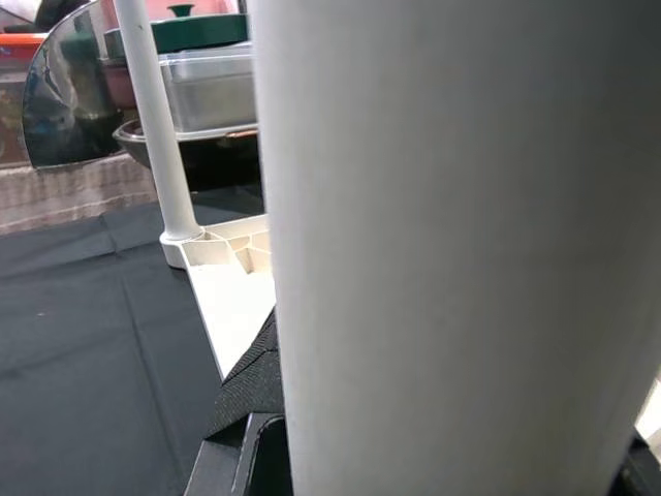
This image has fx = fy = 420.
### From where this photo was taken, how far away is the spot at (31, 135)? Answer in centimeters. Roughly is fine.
~93 cm

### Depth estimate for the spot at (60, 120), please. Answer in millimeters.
~959 mm

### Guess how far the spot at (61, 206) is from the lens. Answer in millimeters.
~989 mm

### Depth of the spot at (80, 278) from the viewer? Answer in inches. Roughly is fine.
~19 in

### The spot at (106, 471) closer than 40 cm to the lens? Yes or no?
yes

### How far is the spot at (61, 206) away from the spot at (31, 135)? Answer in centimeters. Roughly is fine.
~17 cm

